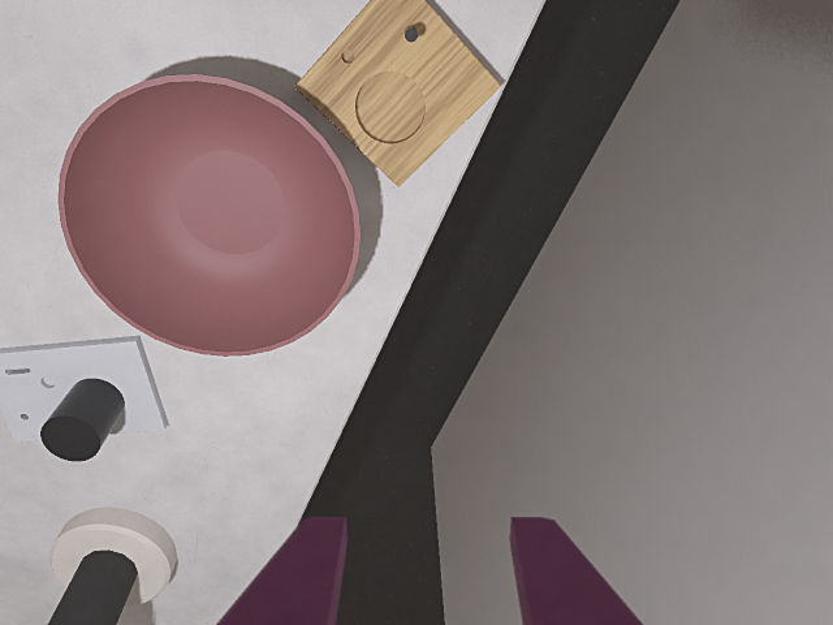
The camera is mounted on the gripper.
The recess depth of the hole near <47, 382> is 0.4 centimetres.
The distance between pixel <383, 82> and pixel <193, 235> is 14.6 centimetres.
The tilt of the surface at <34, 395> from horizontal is 0°.
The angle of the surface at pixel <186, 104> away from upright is 41°.
